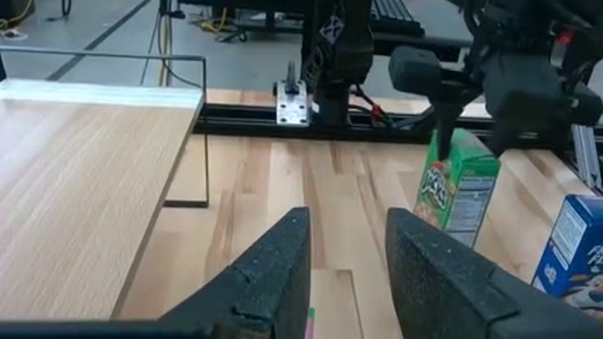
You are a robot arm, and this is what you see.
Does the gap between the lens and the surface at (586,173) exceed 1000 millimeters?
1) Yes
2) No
2) No
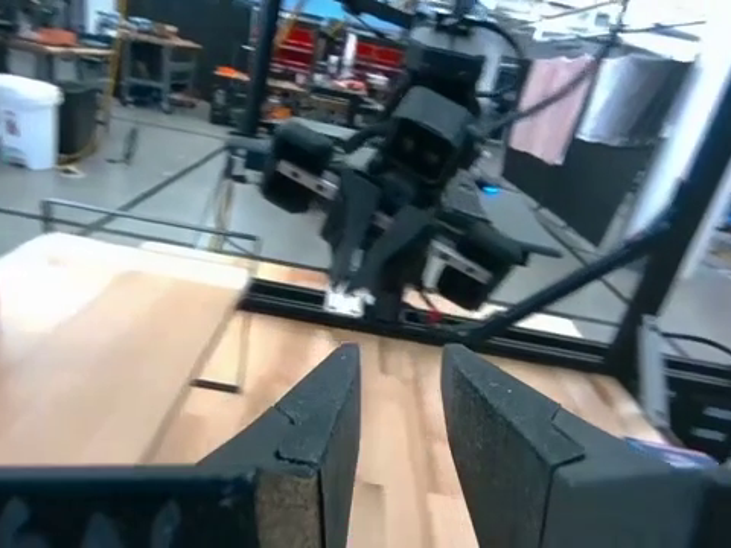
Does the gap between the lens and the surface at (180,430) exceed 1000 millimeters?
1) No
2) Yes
1) No
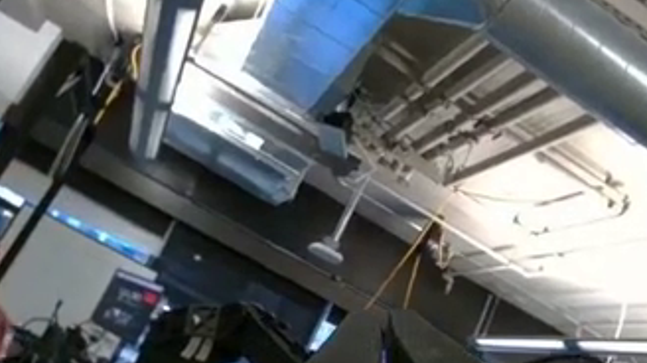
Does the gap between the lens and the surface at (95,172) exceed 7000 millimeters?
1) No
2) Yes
1) No
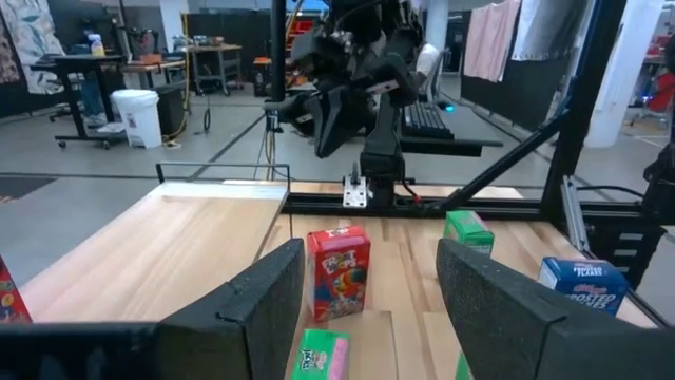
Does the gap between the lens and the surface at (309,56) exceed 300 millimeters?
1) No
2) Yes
2) Yes
